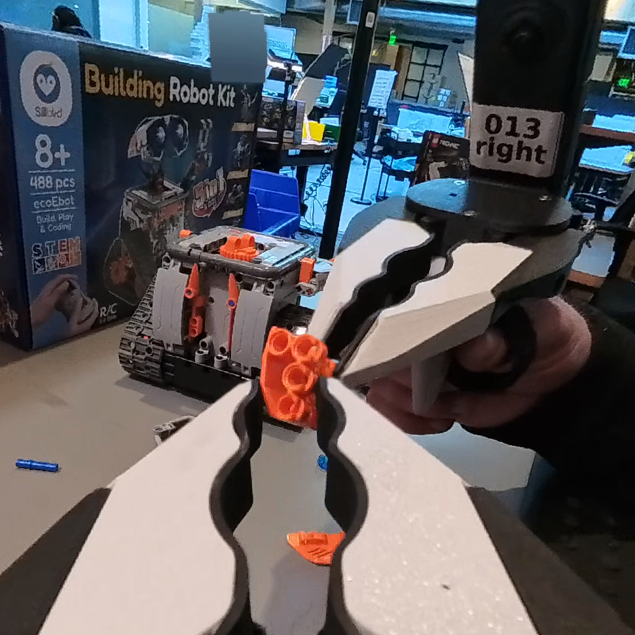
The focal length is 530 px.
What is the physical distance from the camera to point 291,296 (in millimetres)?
410

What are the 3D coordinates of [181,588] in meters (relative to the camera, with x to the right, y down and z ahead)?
(-0.019, 0.038, 0.067)

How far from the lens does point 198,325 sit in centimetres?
39.7

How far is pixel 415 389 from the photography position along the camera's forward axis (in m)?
0.203

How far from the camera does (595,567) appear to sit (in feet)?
0.896

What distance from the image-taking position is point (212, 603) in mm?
65

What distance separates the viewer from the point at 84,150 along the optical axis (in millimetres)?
441

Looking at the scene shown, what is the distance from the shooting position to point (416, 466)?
0.317ft

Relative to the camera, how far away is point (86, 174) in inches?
17.59

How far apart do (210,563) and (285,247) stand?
1.188 ft

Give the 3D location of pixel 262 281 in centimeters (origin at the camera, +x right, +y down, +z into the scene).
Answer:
(-3.9, -2.1, 37.3)

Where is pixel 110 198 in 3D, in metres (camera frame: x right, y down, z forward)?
(-0.179, -0.096, 0.478)

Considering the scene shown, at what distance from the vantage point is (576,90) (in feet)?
0.782
